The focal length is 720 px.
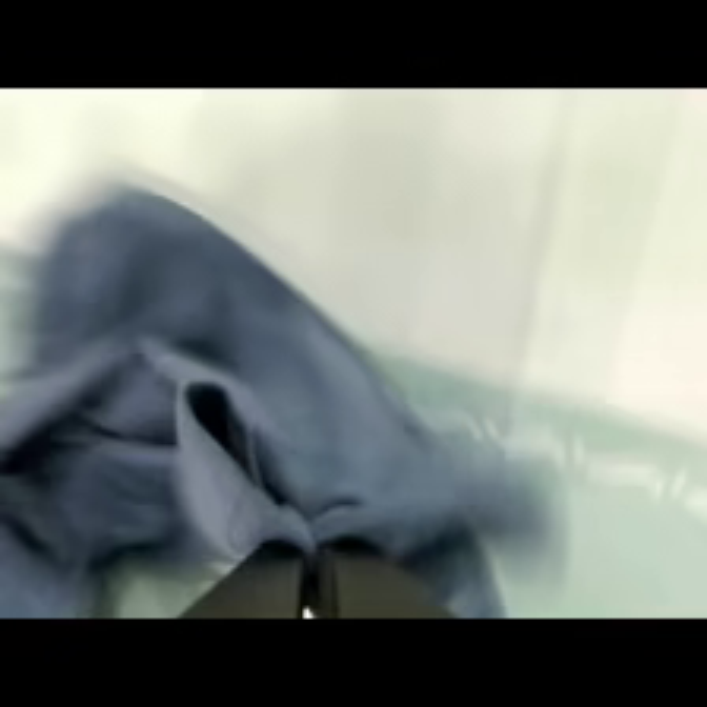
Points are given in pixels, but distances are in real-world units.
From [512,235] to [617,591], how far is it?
5.75 inches

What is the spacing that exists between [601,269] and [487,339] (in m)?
0.051

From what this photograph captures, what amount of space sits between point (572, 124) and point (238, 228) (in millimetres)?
155

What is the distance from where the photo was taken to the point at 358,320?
12.48 inches

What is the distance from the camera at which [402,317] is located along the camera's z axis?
0.305 metres

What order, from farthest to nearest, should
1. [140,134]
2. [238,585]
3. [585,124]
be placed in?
[140,134], [585,124], [238,585]

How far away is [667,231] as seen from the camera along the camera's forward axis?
0.782ft

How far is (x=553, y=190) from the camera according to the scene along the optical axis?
0.254 metres

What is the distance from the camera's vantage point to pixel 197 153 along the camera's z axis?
1.118 ft

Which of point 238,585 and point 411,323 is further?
point 411,323

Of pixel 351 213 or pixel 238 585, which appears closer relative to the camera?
pixel 238 585

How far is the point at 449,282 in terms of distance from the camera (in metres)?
0.288

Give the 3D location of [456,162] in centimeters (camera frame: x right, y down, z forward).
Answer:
(5.6, -8.6, 27.1)

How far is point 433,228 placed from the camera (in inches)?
11.18

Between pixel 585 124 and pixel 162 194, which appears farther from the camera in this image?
pixel 162 194

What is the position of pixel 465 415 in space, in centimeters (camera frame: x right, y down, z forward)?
(6.6, 0.9, 30.2)

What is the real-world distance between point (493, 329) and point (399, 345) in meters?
0.043

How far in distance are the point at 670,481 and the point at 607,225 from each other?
3.78 inches

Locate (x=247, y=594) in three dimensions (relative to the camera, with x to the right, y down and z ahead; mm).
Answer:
(-11, 39, 140)

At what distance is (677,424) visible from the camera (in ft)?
0.845

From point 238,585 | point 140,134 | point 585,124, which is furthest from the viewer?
point 140,134

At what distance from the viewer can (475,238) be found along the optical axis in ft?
0.904

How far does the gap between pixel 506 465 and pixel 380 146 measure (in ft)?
0.454
